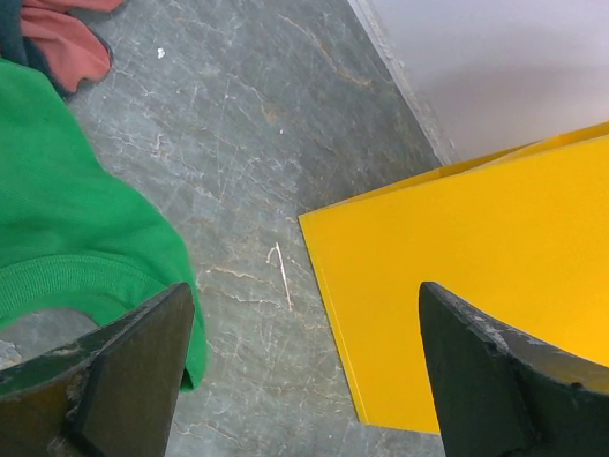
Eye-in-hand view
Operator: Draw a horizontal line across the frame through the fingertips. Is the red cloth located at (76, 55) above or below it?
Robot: Above.
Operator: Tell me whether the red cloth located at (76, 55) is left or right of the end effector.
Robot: Left.
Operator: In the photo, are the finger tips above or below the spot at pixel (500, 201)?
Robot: Below.
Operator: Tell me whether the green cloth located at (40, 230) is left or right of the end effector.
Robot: Left.
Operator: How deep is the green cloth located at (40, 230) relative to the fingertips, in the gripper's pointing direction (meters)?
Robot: 0.090 m.
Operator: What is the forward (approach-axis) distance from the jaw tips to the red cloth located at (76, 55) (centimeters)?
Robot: 20.4 cm.
